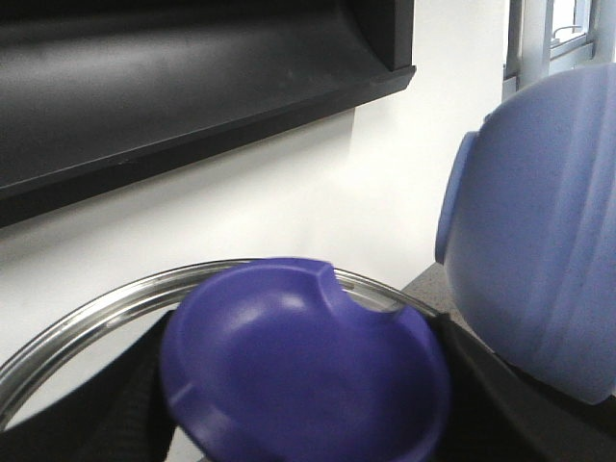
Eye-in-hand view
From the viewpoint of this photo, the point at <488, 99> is 76.4 centimeters away.
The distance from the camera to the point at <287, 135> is 46.2 centimeters.
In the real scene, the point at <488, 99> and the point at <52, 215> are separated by 66.4 centimeters, point to point.
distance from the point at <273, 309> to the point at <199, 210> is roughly 31.3 centimeters
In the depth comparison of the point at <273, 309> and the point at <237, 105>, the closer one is the point at <273, 309>.
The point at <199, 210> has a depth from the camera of 40.3 centimeters.
